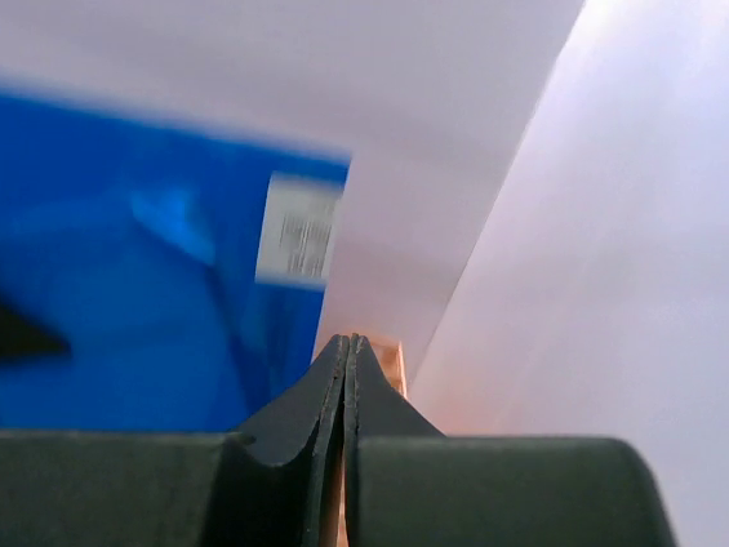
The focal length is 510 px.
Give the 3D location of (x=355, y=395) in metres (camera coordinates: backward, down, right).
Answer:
(-0.097, 0.024, -0.002)

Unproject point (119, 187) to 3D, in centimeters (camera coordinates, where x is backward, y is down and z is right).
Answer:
(-34.0, -5.7, -16.4)

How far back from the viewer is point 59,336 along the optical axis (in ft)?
1.176

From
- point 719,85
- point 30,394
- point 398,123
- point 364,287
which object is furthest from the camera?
point 364,287

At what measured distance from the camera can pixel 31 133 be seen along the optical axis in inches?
12.58

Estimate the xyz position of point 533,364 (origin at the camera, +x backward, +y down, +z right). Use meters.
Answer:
(-0.548, 0.100, 0.185)

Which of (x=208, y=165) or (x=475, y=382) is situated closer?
(x=208, y=165)

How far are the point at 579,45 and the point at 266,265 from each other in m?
0.525

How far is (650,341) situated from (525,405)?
0.557ft

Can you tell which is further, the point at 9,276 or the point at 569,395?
the point at 569,395

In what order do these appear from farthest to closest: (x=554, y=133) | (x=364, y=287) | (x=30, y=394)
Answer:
(x=364, y=287) > (x=554, y=133) > (x=30, y=394)

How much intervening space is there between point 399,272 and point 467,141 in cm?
21.4

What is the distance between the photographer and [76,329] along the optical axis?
0.361 metres

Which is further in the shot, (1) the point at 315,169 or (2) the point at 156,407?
(2) the point at 156,407

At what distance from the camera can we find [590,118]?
57.8cm

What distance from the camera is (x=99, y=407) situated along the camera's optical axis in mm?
378

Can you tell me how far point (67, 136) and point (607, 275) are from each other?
457 mm

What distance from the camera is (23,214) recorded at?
1.094 ft

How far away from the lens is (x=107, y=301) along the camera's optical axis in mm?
361

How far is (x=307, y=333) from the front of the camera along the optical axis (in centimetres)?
38.9

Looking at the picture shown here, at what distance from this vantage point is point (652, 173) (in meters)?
0.461

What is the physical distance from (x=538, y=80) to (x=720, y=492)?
55.3cm

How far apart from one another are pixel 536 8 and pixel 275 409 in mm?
718
